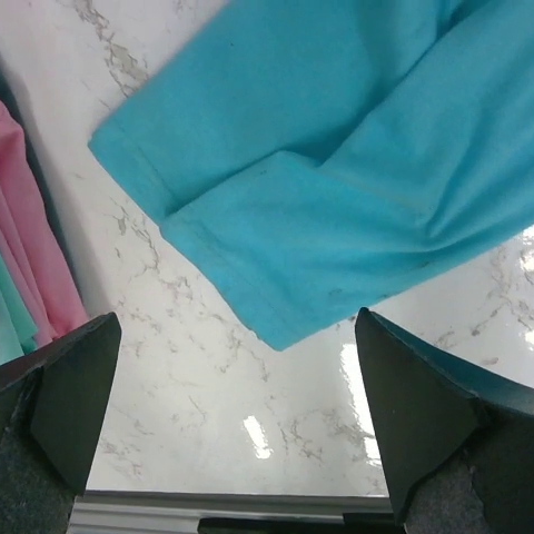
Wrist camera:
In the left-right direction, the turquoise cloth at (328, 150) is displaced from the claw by 47 mm right.
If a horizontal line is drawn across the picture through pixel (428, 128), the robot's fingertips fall below it.
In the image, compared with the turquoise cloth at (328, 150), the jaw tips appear lower.
